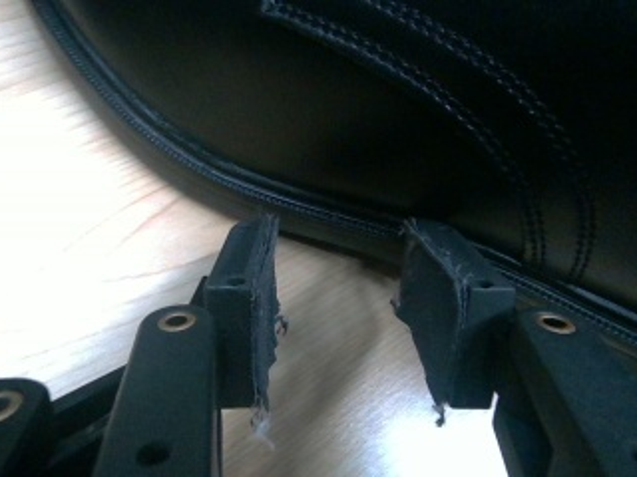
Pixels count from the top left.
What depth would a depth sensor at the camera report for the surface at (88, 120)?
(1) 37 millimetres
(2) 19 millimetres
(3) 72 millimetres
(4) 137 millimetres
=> 4
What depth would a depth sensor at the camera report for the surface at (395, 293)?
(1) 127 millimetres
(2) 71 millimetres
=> 1
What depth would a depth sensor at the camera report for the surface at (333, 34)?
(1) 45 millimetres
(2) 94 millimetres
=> 2
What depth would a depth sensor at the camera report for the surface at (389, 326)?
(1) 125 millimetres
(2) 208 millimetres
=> 1
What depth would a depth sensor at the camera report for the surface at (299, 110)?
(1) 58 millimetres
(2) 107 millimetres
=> 2
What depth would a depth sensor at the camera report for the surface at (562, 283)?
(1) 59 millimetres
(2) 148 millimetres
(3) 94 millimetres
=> 3
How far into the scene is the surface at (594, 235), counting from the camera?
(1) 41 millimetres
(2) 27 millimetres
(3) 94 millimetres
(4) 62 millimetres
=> 3
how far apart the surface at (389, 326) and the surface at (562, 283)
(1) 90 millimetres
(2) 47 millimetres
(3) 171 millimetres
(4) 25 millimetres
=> 2
